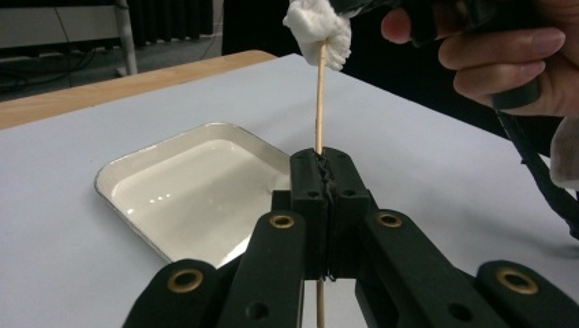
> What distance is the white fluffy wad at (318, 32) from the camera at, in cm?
13.1 centimetres
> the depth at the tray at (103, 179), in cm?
23.4 centimetres
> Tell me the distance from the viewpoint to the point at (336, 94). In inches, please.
18.9 inches
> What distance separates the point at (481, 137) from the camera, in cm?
45.1 centimetres
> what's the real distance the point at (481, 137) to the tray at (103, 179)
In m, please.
0.495 metres
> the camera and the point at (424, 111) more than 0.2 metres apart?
yes
